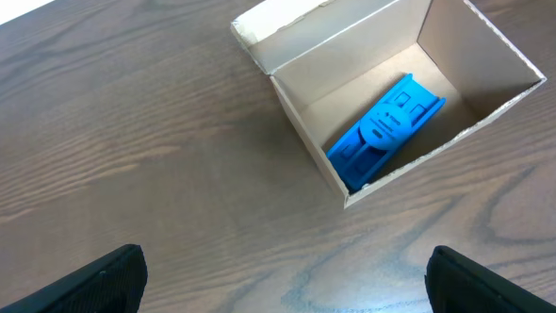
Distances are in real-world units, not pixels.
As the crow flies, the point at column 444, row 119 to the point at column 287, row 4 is 24.2 centimeters.
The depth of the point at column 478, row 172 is 32.4 centimeters.
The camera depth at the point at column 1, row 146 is 46.4 centimeters.
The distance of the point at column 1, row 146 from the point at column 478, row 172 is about 65.0 centimeters.
